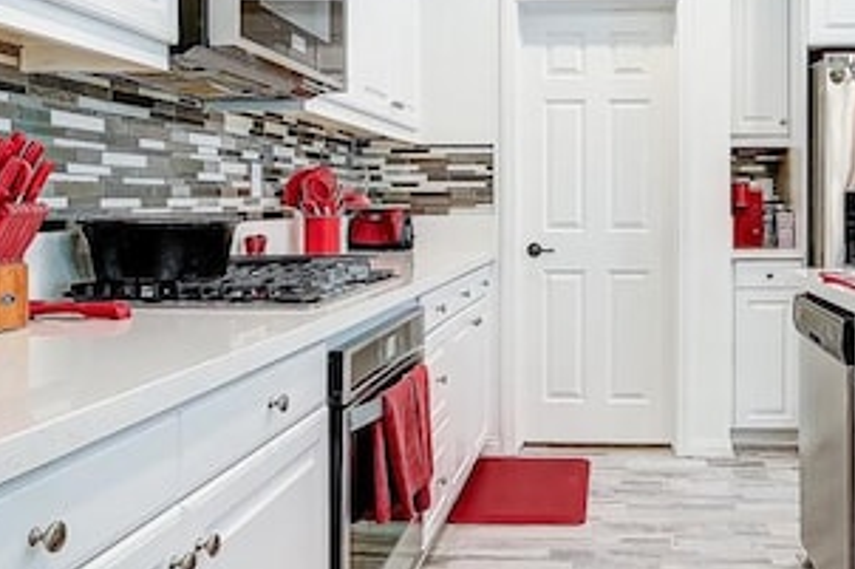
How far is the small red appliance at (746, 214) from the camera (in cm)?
447.3
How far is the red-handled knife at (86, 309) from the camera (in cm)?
161.0
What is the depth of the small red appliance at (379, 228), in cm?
373.2
